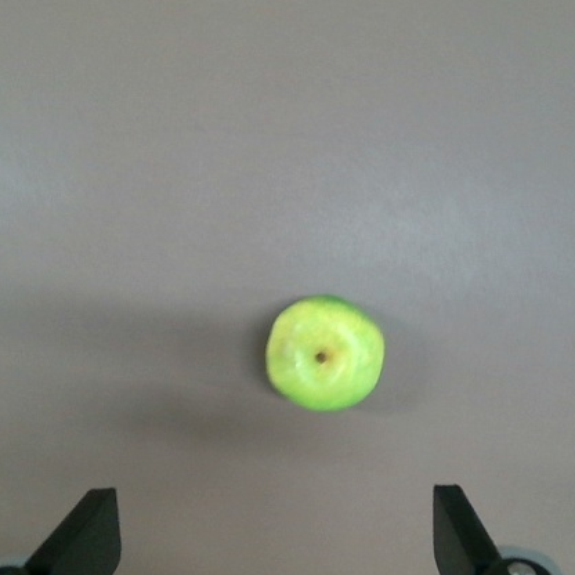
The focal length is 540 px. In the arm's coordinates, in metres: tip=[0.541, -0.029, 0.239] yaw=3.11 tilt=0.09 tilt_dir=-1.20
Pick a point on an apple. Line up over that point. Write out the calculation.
Apple: at (325, 349)
Where the gripper would land: (301, 390)
Error right in the image ≈ 0.015 m
Error up in the image ≈ 0.025 m
Image right, in the arm's axes = (cos(yaw), sin(yaw)) = (cos(3.11), sin(3.11)) = (-1.000, 0.032)
Image up, in the arm's axes = (-sin(yaw), cos(yaw)) = (-0.032, -1.000)
Move = error right × image right + error up × image up = 0.015 × (-1.000, 0.032) + 0.025 × (-0.032, -1.000) = (-0.016, -0.025) m
Target = tip + move = (0.541, -0.029) + (-0.016, -0.025) = (0.525, -0.054) m
Distance to move = √((-0.016)² + (-0.025)²) = 0.030 m
Lined up before moving (within 0.02 m)? 0.030 ≥ 0.02, so no
